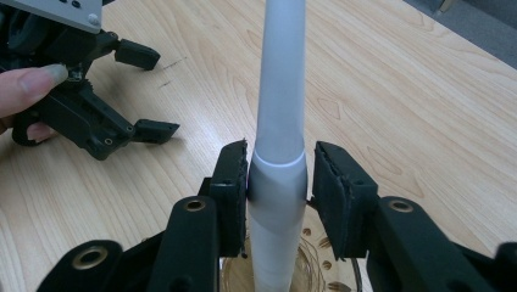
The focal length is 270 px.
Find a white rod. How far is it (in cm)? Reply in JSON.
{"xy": [277, 185], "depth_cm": 8.7}
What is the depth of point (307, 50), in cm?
30.0
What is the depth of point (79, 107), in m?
0.189
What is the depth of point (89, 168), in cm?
24.5
